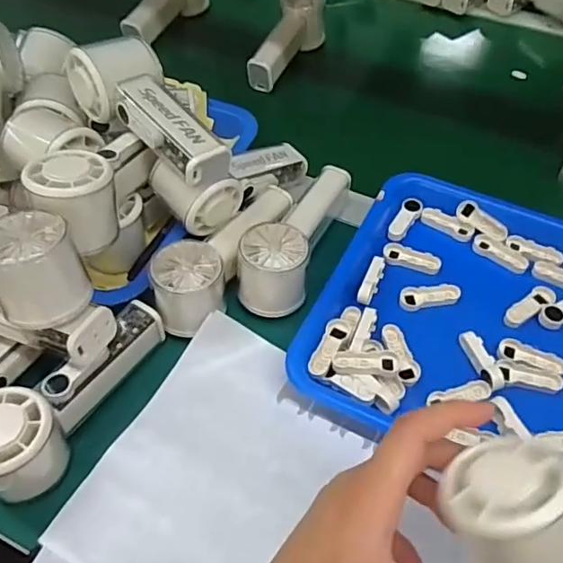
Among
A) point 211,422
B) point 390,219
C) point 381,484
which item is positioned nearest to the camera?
point 381,484

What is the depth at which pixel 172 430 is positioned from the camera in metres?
0.396

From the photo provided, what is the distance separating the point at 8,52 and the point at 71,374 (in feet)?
0.937

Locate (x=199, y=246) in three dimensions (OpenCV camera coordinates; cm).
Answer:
(-6.4, -2.7, 42.8)

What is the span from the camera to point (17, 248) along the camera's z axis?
341 mm

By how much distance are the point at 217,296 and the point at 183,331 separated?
0.041 meters

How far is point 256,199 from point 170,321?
0.441 feet

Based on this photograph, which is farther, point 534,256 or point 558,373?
point 534,256

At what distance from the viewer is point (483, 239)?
0.484 meters

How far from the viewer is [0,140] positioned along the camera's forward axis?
16.59 inches

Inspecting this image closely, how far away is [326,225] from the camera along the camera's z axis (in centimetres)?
50.0

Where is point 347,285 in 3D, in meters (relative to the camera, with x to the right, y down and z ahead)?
(0.056, 0.004, 0.448)

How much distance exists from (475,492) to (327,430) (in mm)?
166

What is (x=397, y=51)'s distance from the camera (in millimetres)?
1022

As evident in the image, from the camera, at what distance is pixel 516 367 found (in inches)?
15.95

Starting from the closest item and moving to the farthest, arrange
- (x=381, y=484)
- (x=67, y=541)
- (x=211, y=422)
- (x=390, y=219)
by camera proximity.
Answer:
(x=381, y=484)
(x=67, y=541)
(x=211, y=422)
(x=390, y=219)

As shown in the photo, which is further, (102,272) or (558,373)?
(102,272)

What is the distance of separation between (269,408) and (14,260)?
7.82 inches

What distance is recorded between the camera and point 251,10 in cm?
85.8

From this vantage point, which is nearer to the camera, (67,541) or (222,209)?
(67,541)

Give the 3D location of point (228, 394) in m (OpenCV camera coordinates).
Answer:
(-0.039, 0.085, 0.409)

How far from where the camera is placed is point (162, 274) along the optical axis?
0.412 metres

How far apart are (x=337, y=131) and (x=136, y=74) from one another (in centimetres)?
74.4
